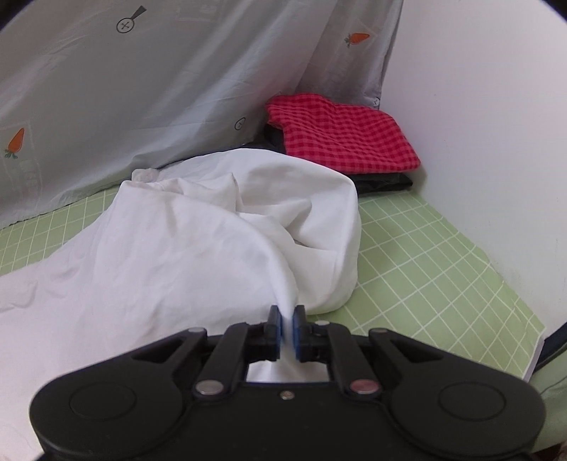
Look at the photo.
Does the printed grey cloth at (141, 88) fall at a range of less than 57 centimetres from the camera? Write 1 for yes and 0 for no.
1
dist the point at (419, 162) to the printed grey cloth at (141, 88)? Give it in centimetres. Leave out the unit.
49.8
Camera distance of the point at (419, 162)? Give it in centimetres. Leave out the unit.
42.4
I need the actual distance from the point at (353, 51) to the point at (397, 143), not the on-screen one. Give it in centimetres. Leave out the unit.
22.8
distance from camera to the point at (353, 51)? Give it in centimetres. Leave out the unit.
42.8
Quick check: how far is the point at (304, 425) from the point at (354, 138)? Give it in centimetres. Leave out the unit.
45.8
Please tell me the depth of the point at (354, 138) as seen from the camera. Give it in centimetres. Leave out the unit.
42.8
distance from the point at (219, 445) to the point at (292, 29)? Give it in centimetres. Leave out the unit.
50.9
